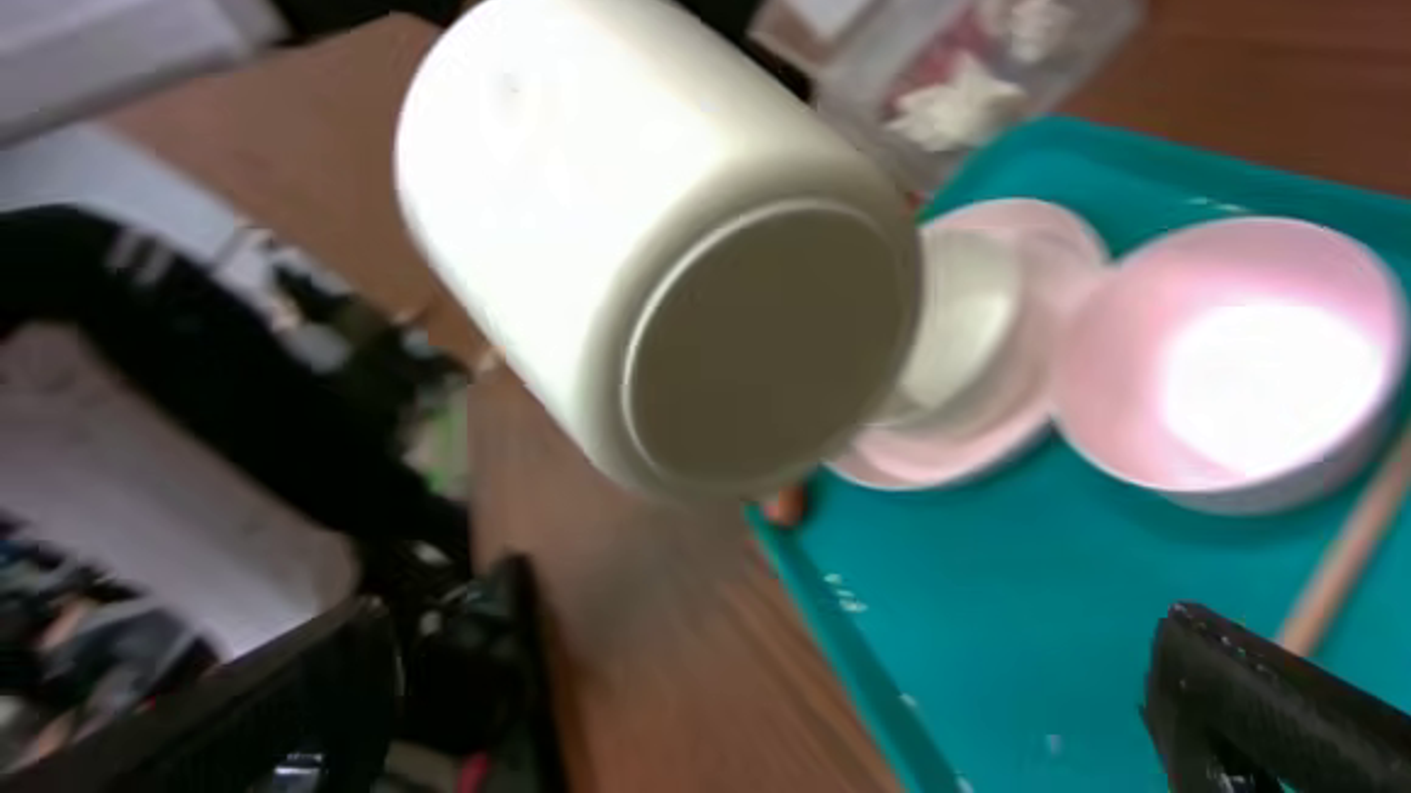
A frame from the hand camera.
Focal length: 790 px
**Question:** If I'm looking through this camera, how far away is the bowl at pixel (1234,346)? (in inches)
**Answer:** 13.1 in.

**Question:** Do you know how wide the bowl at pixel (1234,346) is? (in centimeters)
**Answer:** 11.3 cm.

